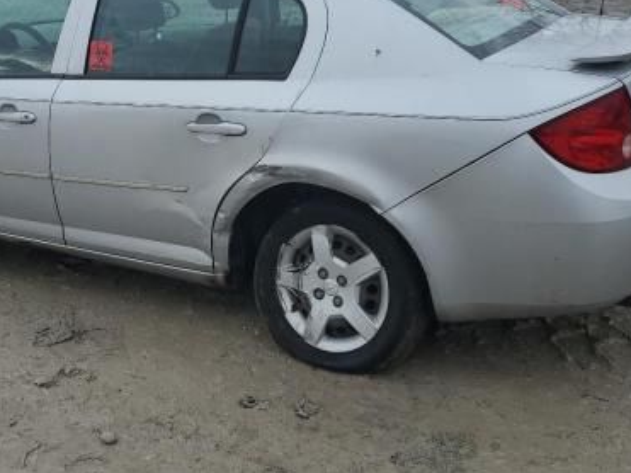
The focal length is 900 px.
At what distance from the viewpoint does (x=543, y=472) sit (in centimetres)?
290

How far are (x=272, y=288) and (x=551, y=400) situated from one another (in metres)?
1.07

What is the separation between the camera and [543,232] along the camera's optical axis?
2932mm

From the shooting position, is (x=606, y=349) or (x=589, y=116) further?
(x=606, y=349)

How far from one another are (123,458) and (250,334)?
3.09 ft

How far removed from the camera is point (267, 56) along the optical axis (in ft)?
10.9

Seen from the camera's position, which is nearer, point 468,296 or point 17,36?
point 468,296

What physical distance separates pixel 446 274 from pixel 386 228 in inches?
10.1

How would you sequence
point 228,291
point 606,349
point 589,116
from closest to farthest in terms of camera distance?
point 589,116 → point 606,349 → point 228,291

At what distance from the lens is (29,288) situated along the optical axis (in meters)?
4.32

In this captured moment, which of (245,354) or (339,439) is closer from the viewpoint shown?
(339,439)

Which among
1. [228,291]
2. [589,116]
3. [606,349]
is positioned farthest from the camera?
[228,291]

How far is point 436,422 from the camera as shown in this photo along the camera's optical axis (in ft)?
10.4

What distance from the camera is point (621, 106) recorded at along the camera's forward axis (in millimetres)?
2971

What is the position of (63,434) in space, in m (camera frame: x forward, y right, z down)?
(3.14, -0.89, 0.70)

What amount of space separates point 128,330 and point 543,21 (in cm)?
217

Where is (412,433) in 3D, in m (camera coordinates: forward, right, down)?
(3.11, 0.32, 0.66)

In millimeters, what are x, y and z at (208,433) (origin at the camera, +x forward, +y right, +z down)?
(3146, -374, 681)

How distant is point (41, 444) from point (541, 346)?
1.92 metres

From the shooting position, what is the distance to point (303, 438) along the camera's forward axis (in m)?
3.10

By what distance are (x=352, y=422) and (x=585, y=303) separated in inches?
34.6

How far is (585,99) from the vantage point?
289 cm

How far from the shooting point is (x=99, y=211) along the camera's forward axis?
3.74m
